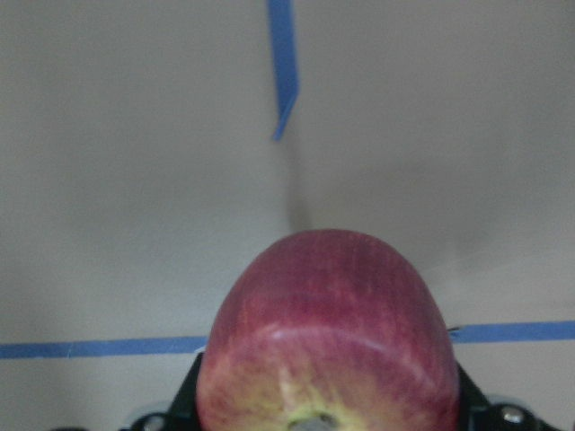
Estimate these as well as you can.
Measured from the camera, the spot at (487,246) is 197 millimetres away.
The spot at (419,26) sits 173 millimetres from the camera.
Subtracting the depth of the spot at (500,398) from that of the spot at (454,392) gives -104 millimetres.
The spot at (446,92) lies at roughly 180 millimetres from the camera.
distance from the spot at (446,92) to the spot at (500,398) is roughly 156 millimetres
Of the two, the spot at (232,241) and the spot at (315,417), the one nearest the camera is the spot at (315,417).
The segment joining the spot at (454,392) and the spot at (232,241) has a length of 132 millimetres.
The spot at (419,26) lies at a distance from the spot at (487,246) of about 105 millimetres.
